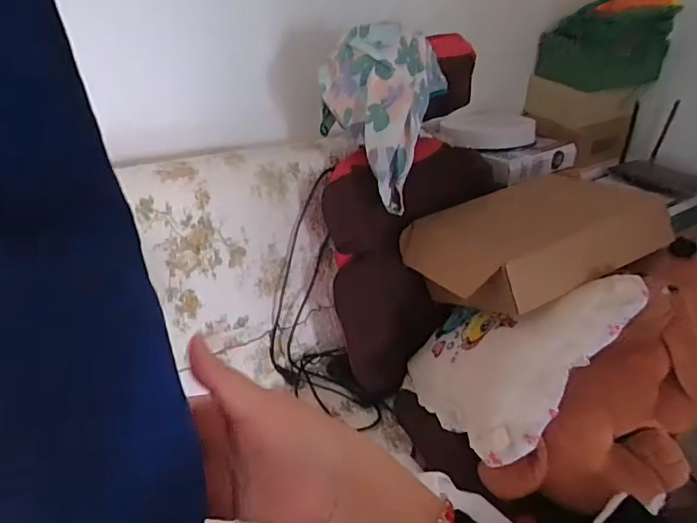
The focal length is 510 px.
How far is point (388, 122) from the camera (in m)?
0.86
